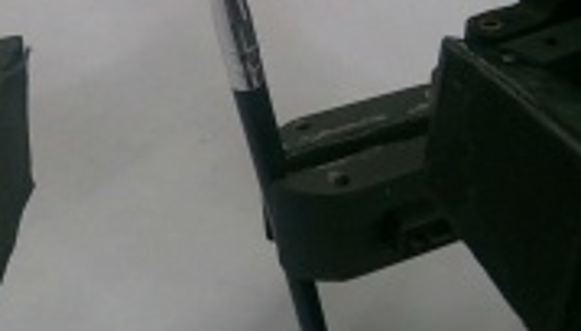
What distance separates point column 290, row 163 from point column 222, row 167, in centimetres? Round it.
Roughly 13cm in a straight line.
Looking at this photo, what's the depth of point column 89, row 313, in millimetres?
Maybe 197mm.
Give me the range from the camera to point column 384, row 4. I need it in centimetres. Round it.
Looks like 39cm.
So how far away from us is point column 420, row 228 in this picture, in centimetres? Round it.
Maybe 13cm.
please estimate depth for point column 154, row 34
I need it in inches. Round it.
Maybe 10in.
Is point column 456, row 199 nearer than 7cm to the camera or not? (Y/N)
N
